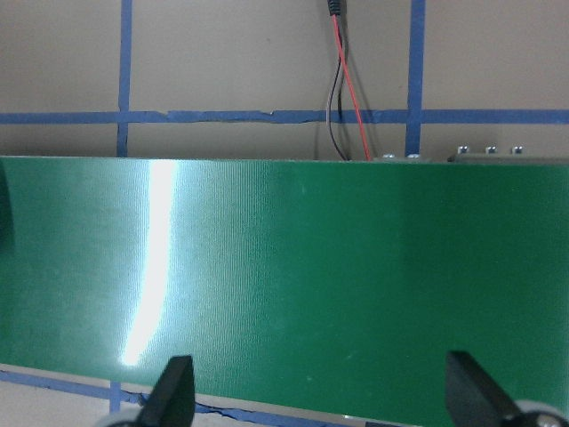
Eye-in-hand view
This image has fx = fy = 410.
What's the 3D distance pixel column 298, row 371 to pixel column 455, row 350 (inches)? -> Approximately 3.6 in
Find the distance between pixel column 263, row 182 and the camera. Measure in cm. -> Approximately 25.0 cm
